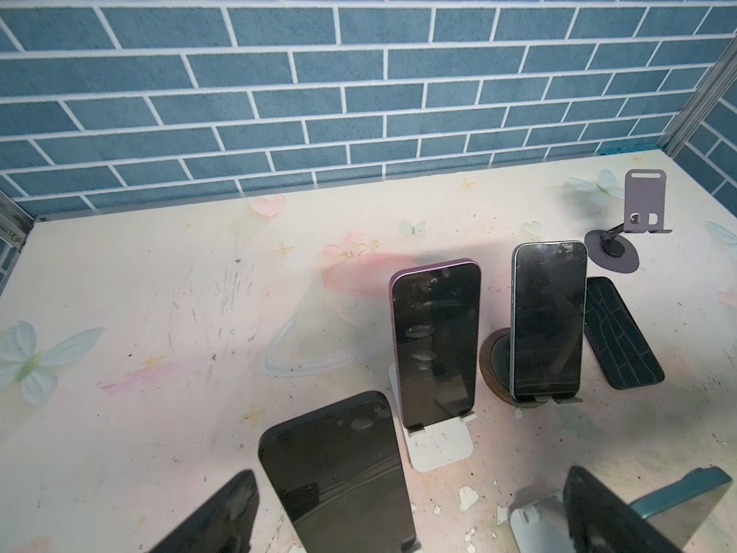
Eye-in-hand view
To reach the pale-edged phone located at [547, 263], the purple phone located at [434, 292] would have to move horizontally in the image, toward the right.
Centring the dark round stand located at [495, 346] horizontally in the photo means moving it to the left.
Pushing the purple phone located at [434, 292] to the dark round stand located at [495, 346] moves it, in depth from the camera, farther
Along the image's vertical axis, the dark round stand located at [495, 346] is displaced from the pale-edged phone located at [547, 263] in this direction: down.
the on-screen vertical direction for getting the purple phone located at [434, 292] to the white stand located at [440, 444] is down
